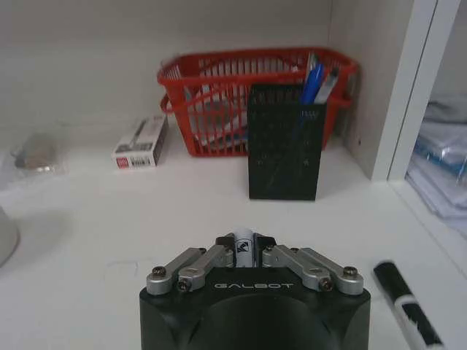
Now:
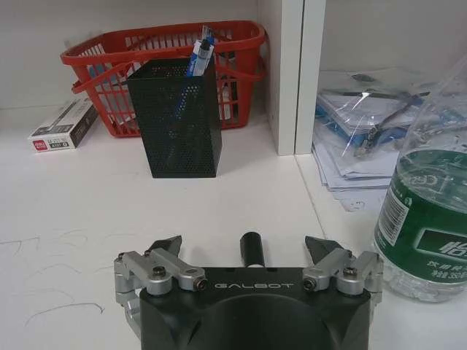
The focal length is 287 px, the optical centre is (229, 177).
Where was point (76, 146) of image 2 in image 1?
[156, 164]
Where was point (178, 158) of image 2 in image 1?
[280, 181]
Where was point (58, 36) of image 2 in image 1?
[133, 58]
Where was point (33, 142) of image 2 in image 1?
[117, 159]
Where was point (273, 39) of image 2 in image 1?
[374, 67]
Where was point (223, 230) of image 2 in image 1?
[344, 257]
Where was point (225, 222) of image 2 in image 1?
[343, 249]
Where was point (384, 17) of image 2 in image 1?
[455, 45]
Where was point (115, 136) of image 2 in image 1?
[194, 156]
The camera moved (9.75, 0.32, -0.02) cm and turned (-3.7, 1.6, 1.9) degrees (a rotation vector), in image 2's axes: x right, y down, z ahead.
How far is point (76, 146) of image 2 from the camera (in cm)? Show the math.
In image 1: (156, 164)
Lens distortion: small
Corrected for the turn = (156, 164) rotated by (3.7, -1.6, -1.9) degrees = (146, 148)
Disparity in x = 146 - 76 = 70 px
Pixels from centre = 146 - 229 = -83 px
Depth = (focal length * move right - pixels from centre * move ahead) / disparity = (287 * 9.75 - (-83) * (-0.02)) / 70 = (2798.25 - 1.66) / 70 = 2796.59 / 70 = 40.0 cm
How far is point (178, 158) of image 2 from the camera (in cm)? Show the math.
In image 1: (280, 181)
Lens distortion: small
Corrected for the turn = (280, 181) rotated by (3.7, -1.6, -1.9) degrees = (272, 161)
Disparity in x = 272 - 178 = 94 px
Pixels from centre = 272 - 229 = 43 px
Depth = (focal length * move right - pixels from centre * move ahead) / disparity = (287 * 9.75 - 43 * (-0.02)) / 94 = (2798.25 - (-0.86)) / 94 = 2799.11 / 94 = 29.8 cm
